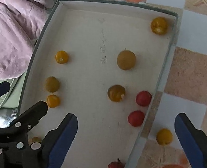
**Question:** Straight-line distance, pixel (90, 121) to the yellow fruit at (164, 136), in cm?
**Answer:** about 10.6 cm

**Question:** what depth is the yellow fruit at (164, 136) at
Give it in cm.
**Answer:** about 16.0 cm

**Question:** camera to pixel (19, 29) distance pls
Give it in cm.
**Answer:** about 44.8 cm

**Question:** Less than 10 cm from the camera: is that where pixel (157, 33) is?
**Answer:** no

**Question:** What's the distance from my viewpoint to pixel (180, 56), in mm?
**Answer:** about 177 mm

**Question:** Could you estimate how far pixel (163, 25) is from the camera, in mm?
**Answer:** about 168 mm

